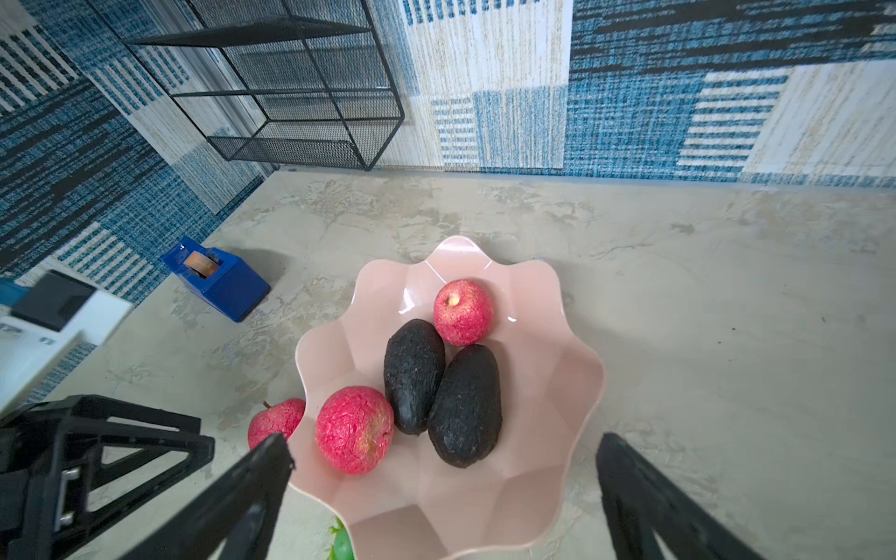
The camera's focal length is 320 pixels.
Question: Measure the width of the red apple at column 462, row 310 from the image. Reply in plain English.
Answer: Close to 0.052 metres.

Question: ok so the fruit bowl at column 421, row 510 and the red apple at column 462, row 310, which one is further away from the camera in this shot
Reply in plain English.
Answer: The red apple is farther.

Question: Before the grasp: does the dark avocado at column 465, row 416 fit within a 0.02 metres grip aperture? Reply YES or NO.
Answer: NO

